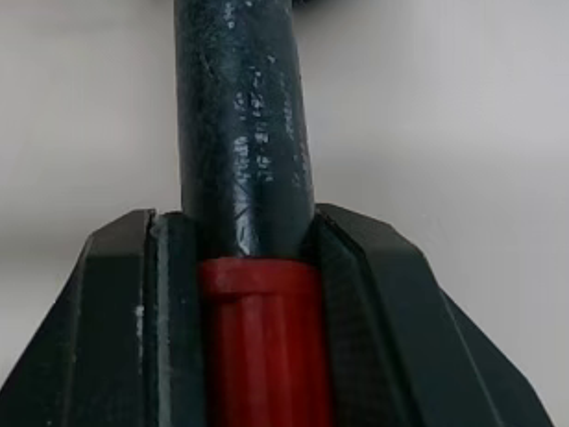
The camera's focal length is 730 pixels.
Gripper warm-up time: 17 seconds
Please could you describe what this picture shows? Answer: A close-up view shows dark gripper jaws around a cylindrical object with a red section and a dark section bearing worn, pale markings, against a pale background.
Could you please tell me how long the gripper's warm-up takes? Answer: 17 seconds
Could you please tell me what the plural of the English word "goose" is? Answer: Geese
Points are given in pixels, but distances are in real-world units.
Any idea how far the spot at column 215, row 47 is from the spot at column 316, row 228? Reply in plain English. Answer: Looks like 1.1 in.
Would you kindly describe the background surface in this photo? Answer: It is a plain, pale greyish-white surface.
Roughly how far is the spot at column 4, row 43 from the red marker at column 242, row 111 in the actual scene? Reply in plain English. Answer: My estimate is 4.1 in.
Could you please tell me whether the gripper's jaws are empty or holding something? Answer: The jaws are holding something between them.
